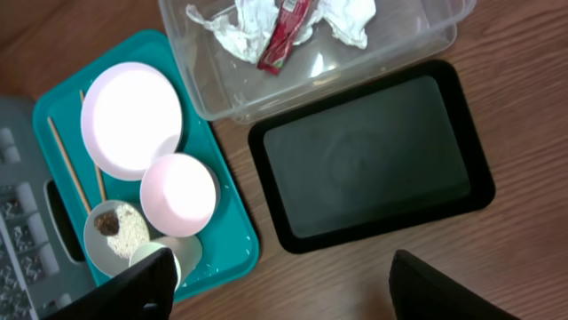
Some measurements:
Given the point at (460, 50) and the point at (222, 244), return the one closer to the camera.
[a] the point at (222, 244) [b] the point at (460, 50)
b
Out of the point at (52, 304) and the point at (498, 31), which one is the farther away?
[a] the point at (498, 31) [b] the point at (52, 304)
b
Is the separation between the point at (433, 182) and the camera under 8 inches?
[a] Yes [b] No
b
What is the depth value of the point at (349, 140)?
[a] 15.7 inches [b] 26.3 inches
a
Report the depth value at the point at (303, 181).
[a] 16.3 inches [b] 38.5 inches [c] 25.0 inches
a
